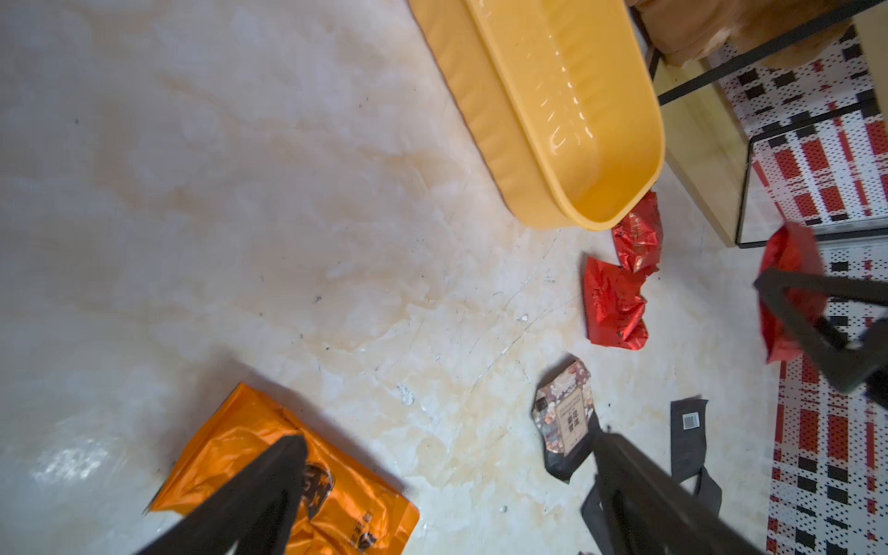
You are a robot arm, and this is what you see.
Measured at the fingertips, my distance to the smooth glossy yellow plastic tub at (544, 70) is 12.6 in.
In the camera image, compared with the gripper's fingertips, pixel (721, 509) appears lower.
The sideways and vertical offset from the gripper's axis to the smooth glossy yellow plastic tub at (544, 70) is 3.6 in right and 4.6 in up.
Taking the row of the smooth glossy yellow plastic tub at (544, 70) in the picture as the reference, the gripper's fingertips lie below it.
